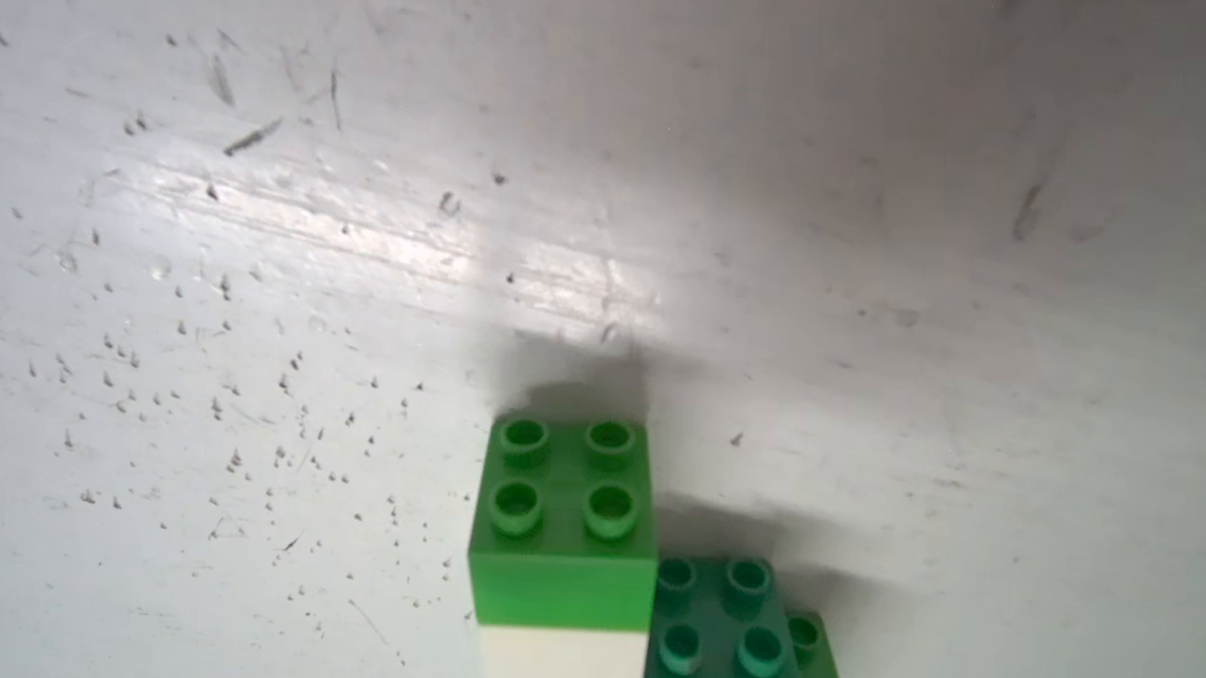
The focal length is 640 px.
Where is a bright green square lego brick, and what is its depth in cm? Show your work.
Position in the image: (566, 527)
Endpoints: (474, 518), (655, 527)
Size in pixels = sqrt((655 - 474)**2 + (527 - 518)**2) = 181 px
Physical size ~ 3.1 cm
Distance = focal length * physical size / size in pixels = 640 * 3.1 / 181 = 11.0 cm
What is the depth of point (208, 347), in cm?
12.4
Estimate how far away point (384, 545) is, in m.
0.16
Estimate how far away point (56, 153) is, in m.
0.10
